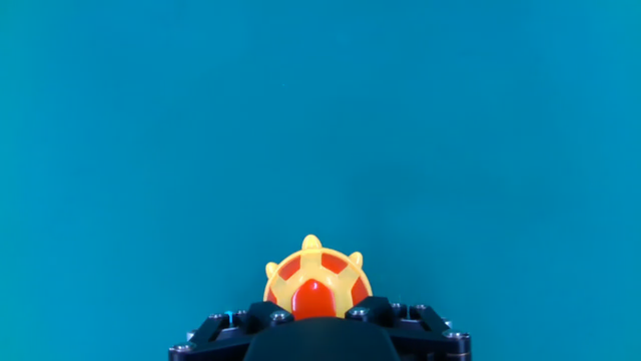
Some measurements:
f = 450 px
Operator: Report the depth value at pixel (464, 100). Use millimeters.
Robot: Around 354 mm
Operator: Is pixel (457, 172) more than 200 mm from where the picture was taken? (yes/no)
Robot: Yes
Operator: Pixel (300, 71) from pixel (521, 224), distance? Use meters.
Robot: Around 0.208 m
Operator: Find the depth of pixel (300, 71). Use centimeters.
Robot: Around 37.8 cm
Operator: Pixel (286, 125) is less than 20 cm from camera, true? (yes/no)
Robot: No
